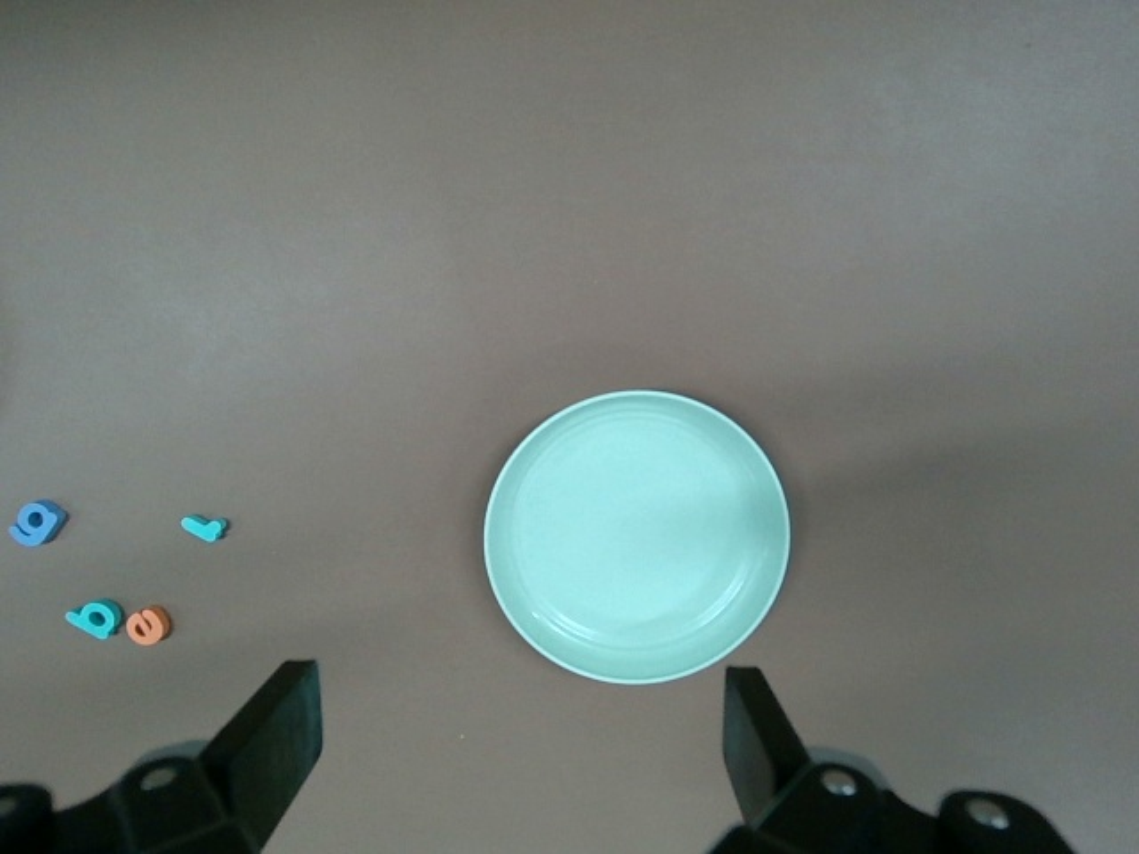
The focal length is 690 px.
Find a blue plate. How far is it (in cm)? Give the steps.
Pixel: (638, 532)
Opposite edges: (484, 537), (789, 537)
Size in the image = 789 − 484 = 305 px
Actual size ≈ 19.8 cm
Distance = focal length × actual size / size in the image = 690 × 19.8 / 305 = 44.8 cm
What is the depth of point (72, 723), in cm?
49.8
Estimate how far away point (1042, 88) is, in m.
0.42
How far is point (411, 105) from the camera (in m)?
0.43
